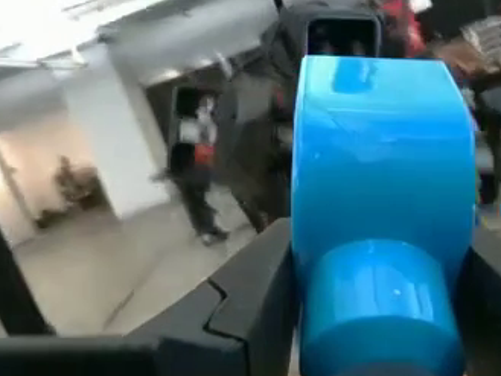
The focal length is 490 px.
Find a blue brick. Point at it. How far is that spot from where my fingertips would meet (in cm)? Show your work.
Where the fingertips would meet: at (367, 235), depth ~ 10.9 cm
Blue brick: at (381, 203), depth ~ 8.4 cm
Ahead = object depth - fingertip depth = 8.4 - 10.9 = -2.5 cm
Right of the fingertips ~ 0.0 cm
Down from the fingertips ~ -1.0 cm
Total distance = sqrt(ahead**2 + right**2 + down**2) = sqrt((-2.5)**2 + 0.0**2 + (-1.0)**2) = 2.7 cm
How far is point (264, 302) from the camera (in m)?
0.067
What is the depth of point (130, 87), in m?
4.890
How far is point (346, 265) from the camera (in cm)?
8.2
